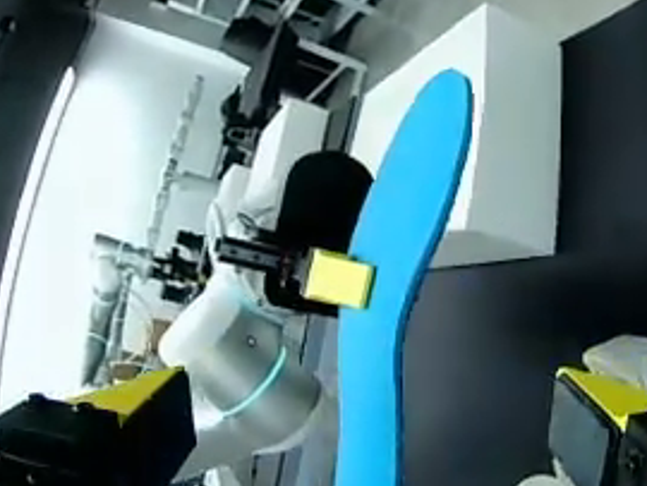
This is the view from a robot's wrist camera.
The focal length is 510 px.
Is the spot at (537, 20) or the spot at (32, 336) the nearer one? The spot at (537, 20).
Where along the depth axis is the spot at (633, 266), counting from the camera? Roughly 0.446 metres.
Which is farther from the spot the photo was taken from, the spot at (564, 130) or the spot at (645, 111)? The spot at (564, 130).
